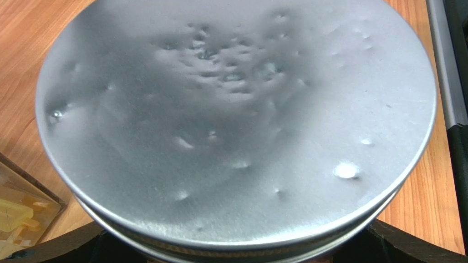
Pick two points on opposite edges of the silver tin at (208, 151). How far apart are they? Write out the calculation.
True size ≈ 6.9 cm
Edge pixels: (46, 151), (422, 151)
Apparent size = 422 - 46 = 376 px
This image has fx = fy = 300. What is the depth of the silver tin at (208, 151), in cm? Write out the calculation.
Depth = focal length · true size / apparent size = 300 · 6.9 / 376 = 5.5 cm
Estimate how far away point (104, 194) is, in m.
0.050
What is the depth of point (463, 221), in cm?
15.0
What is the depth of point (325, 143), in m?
0.055
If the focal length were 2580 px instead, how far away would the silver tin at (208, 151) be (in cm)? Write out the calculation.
Depth = focal length · true size / apparent size = 2580 · 6.9 / 376 = 47.3 cm
